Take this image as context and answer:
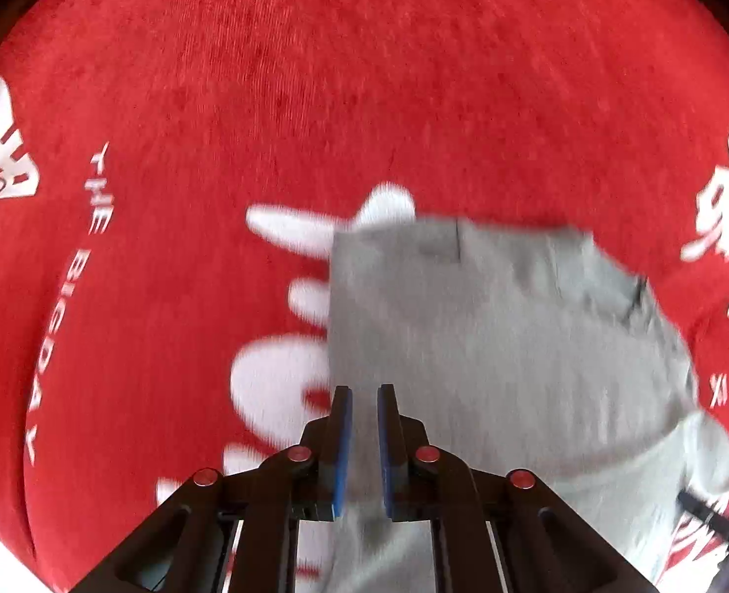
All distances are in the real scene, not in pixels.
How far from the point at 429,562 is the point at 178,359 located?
179 millimetres

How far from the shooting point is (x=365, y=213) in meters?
0.201

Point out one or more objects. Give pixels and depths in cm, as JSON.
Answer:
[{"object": "grey sweater", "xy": [487, 348], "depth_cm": 15.7}]

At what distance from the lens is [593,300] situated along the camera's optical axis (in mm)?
181

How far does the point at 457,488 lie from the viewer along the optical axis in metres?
0.061

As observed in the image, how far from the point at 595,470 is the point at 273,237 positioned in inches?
10.70

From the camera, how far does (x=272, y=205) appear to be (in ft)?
0.656

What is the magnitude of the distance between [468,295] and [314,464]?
129 mm

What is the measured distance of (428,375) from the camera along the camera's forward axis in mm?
146

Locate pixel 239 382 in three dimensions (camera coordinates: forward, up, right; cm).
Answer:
(16.1, -4.9, -7.2)

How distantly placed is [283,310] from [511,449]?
15.4 centimetres

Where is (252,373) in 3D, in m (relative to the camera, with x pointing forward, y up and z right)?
(0.163, -0.044, -0.064)

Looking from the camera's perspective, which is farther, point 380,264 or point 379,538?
point 380,264

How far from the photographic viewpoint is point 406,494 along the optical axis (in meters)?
0.065

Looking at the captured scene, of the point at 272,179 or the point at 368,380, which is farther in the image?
the point at 272,179

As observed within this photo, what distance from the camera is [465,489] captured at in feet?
0.196

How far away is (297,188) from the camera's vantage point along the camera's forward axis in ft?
0.659

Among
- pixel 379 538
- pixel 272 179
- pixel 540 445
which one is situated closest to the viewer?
pixel 379 538
